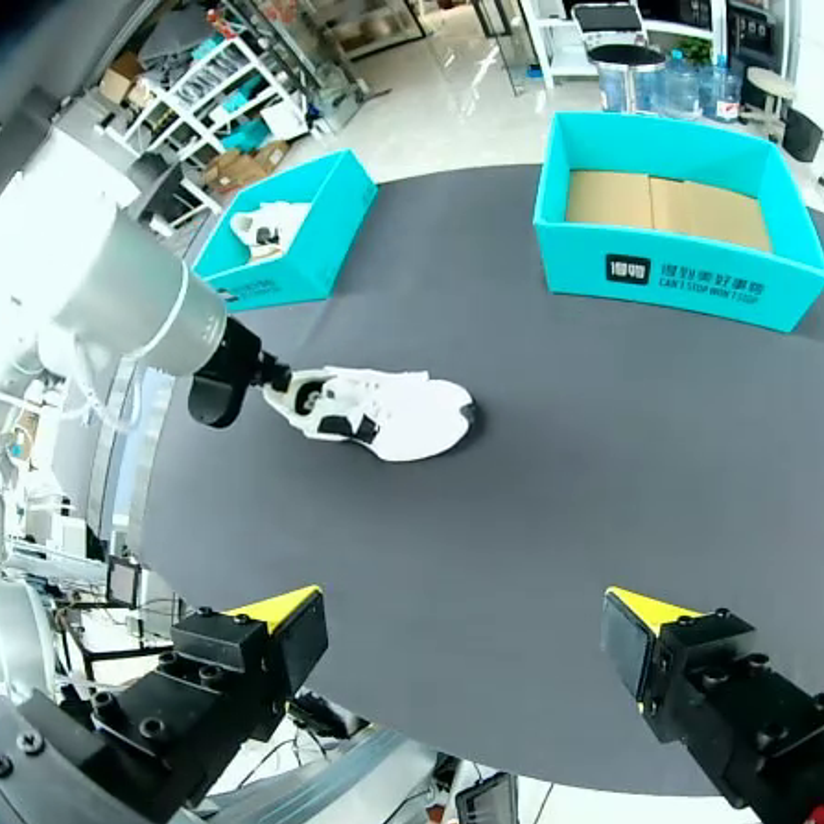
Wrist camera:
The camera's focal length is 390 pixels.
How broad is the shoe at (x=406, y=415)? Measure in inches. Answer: 3.9 in.
